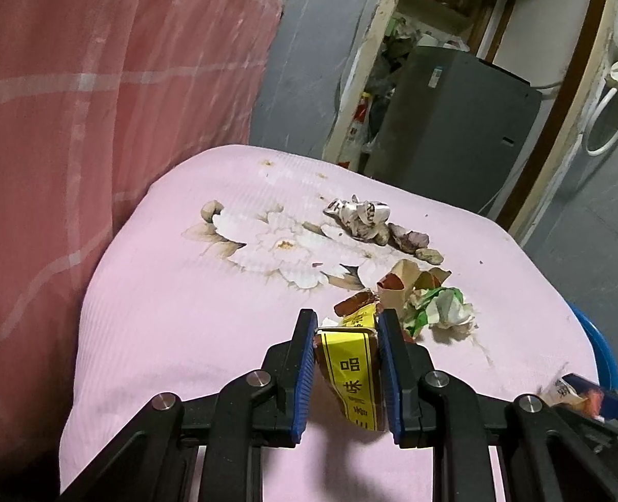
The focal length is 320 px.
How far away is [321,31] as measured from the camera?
611 mm

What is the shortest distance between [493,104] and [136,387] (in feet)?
4.479

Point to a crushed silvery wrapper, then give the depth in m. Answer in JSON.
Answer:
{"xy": [361, 214], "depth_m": 0.275}

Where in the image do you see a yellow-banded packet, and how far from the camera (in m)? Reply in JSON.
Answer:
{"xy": [351, 380], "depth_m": 0.112}

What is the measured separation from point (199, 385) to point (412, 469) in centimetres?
11.1

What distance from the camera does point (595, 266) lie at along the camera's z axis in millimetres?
669

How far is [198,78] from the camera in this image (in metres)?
0.292

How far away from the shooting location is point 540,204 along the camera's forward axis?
2.792ft

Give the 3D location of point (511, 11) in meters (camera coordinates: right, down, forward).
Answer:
(1.198, -1.485, 1.200)

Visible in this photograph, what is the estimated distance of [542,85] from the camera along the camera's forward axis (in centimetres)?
99.9

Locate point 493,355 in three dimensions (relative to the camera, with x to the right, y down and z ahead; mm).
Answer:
(127, 75, 185)

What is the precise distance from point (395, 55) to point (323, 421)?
1743 mm

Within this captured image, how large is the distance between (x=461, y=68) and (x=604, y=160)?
626mm

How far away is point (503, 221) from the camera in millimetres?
1004

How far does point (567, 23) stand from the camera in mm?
771

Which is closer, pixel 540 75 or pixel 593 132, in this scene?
pixel 593 132

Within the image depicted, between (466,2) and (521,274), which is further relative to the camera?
(466,2)

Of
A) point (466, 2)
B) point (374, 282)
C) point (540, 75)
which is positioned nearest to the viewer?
point (374, 282)

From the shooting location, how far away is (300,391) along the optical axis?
0.081 metres
